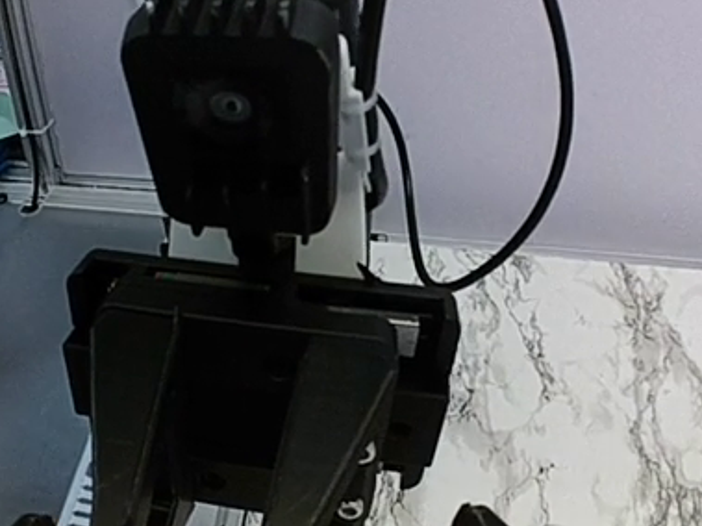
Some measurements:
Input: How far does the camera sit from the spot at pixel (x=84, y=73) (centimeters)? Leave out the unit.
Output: 59.5
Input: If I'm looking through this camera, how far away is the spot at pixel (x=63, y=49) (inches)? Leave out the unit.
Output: 22.7
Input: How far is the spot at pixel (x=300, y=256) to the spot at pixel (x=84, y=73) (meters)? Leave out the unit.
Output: 0.536
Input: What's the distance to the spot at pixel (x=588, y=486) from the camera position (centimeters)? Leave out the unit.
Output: 45.2
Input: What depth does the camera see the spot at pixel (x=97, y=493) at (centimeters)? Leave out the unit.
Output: 11.0
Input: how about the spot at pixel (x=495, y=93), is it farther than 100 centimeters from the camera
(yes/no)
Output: No.
